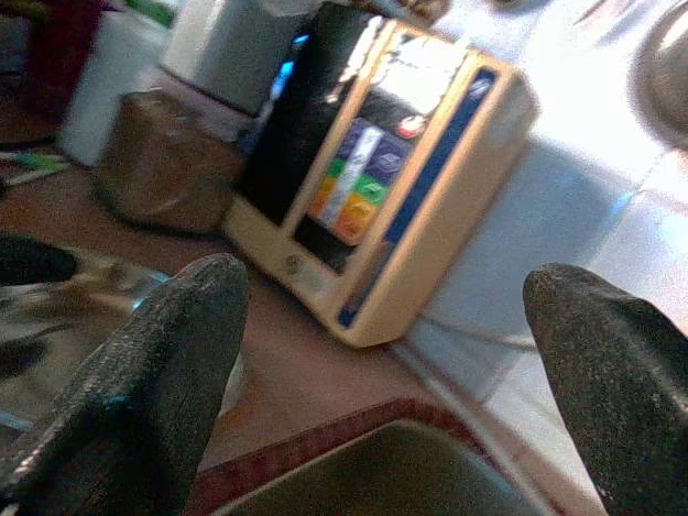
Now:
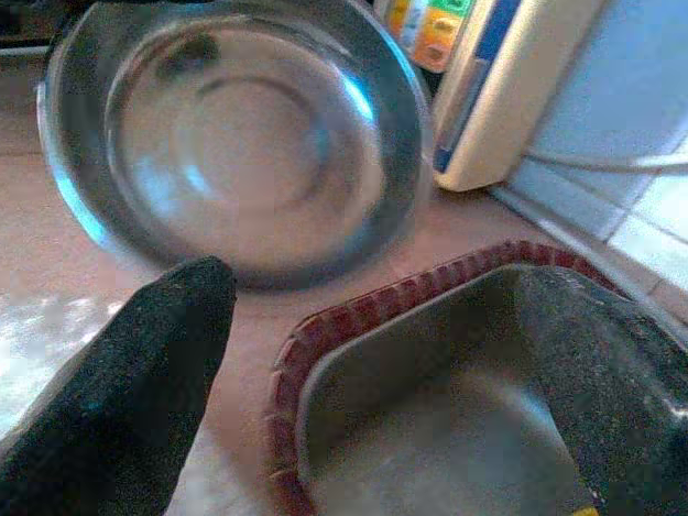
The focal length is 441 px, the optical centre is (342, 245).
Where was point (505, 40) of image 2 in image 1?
[408, 230]
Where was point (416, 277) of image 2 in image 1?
[307, 434]
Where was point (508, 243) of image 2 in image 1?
[397, 401]
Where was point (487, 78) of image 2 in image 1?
[391, 257]
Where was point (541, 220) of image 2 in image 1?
[429, 378]
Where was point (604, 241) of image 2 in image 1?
[481, 403]
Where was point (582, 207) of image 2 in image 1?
[465, 370]
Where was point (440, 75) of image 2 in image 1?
[353, 247]
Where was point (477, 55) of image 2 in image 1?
[385, 236]
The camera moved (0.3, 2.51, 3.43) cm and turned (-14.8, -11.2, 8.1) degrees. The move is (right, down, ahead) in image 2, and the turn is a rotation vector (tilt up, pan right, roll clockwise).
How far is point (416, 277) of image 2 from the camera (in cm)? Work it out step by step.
In image 1: (307, 434)
Lens distortion: small
Without the rotation = (307, 434) rotated by (14.8, 11.2, -8.1) degrees = (411, 308)
Shift in y = 308 - 277 = 31 px
Pixels from centre = 308 - 245 = 63 px
Depth = (focal length * move down - pixels from centre * move ahead) / shift = (441 * 2.51 - 63 * 3.43) / 31 = (1106.91 - 216.09) / 31 = 890.82 / 31 = 28.7 cm
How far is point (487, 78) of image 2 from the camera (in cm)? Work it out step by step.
In image 1: (391, 257)
Lens distortion: small
Without the rotation = (391, 257) rotated by (14.8, 11.2, -8.1) degrees = (477, 125)
Shift in y = 125 - 78 = 47 px
Pixels from centre = 125 - 245 = -120 px
Depth = (focal length * move down - pixels from centre * move ahead) / shift = (441 * 2.51 - (-120) * 3.43) / 47 = (1106.91 - (-411.6)) / 47 = 1518.51 / 47 = 32.3 cm
